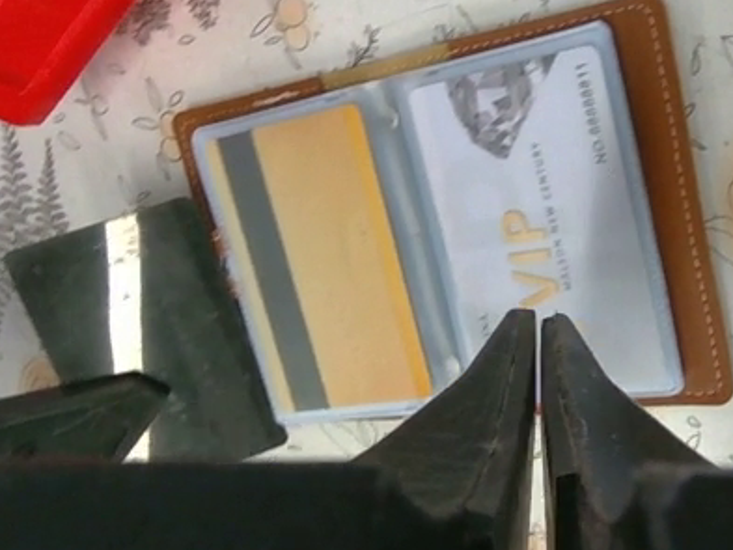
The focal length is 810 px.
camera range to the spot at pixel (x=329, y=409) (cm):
25.2
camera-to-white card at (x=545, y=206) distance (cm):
19.7
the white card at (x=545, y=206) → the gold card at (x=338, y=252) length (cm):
6.4
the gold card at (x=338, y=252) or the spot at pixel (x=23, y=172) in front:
gold card at (x=338, y=252)
